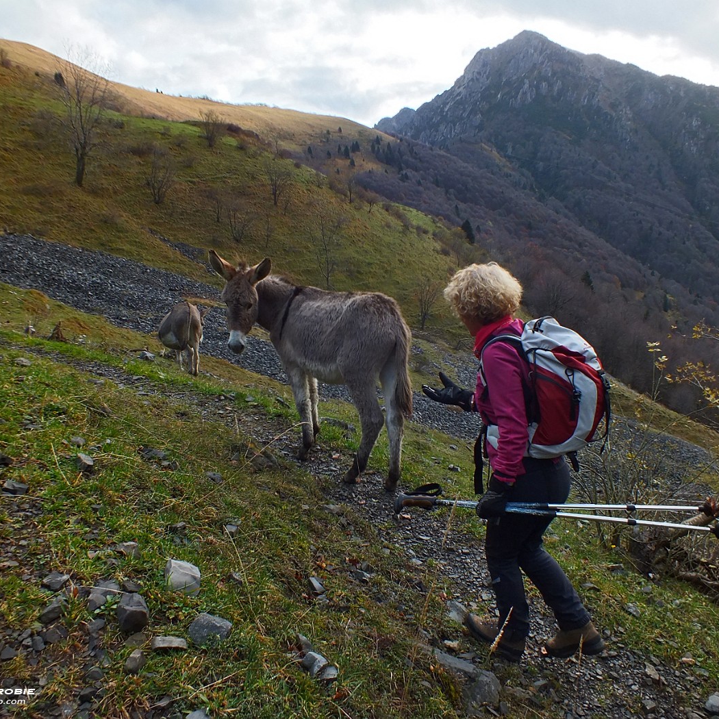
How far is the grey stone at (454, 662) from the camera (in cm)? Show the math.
Edge pixels: (433, 655), (478, 673)
True span: about 38.5 cm
Span in the image = sqrt((478 - 433)^2 + (673 - 655)^2) = 48 px
Focal length: about 430 px
Depth = focal length * true span / span in the image = 430 * 38.5 / 48 = 344.9 cm
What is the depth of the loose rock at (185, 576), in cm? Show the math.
Edge pixels: (185, 561), (185, 594)
True span: about 22.8 cm
Span in the image = 594 - 561 = 33 px
Depth = focal length * true span / span in the image = 430 * 22.8 / 33 = 297.1 cm
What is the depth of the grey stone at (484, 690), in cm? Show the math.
Edge pixels: (463, 688), (501, 688)
True span: about 28.9 cm
Span in the image = 501 - 463 = 38 px
Depth = focal length * true span / span in the image = 430 * 28.9 / 38 = 327.0 cm
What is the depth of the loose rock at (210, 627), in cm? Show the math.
Edge pixels: (187, 629), (231, 629)
True span: about 27.3 cm
Span in the image = 231 - 187 = 44 px
Depth = focal length * true span / span in the image = 430 * 27.3 / 44 = 266.8 cm
